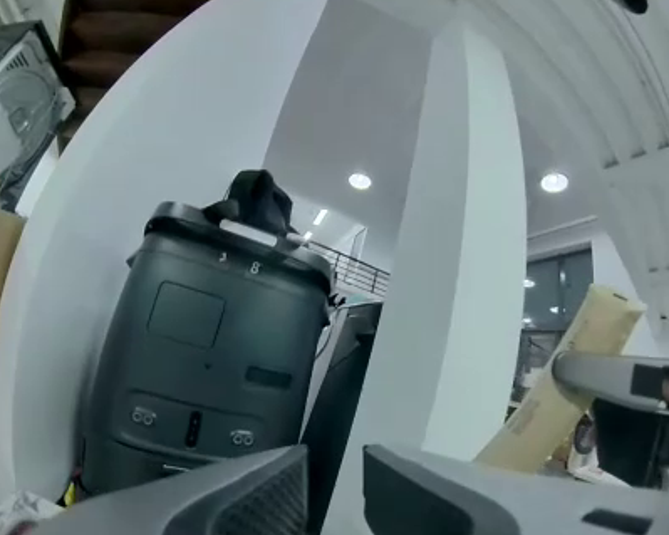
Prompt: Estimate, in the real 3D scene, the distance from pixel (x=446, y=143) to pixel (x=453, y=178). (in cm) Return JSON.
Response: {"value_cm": 15.1}

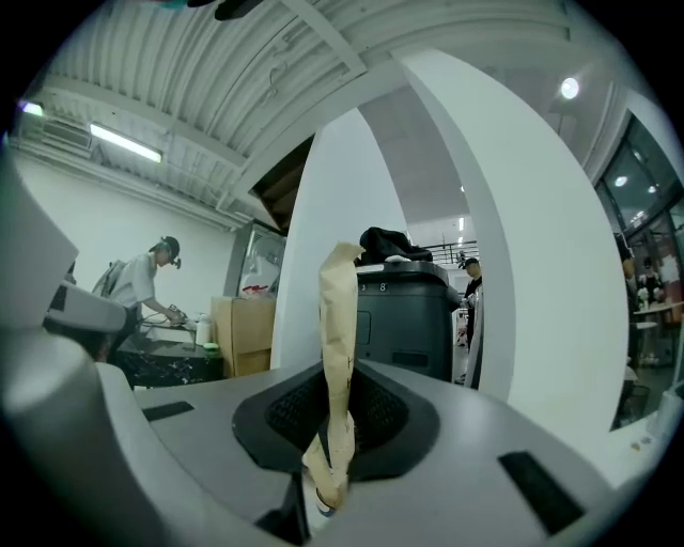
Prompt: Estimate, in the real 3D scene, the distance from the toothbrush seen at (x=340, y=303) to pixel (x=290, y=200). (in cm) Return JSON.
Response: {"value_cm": 234.4}

